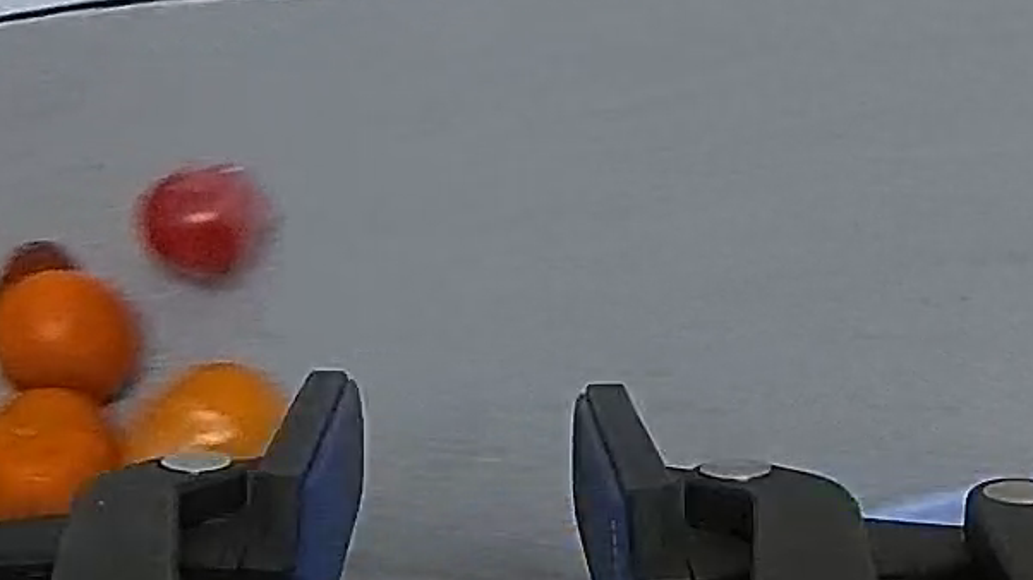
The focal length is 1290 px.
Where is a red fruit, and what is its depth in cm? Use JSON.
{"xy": [199, 218], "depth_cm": 33.1}
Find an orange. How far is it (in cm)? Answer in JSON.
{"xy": [55, 326], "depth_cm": 30.3}
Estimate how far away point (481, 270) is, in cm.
32.5
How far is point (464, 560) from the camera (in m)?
0.265
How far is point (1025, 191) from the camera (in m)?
0.295
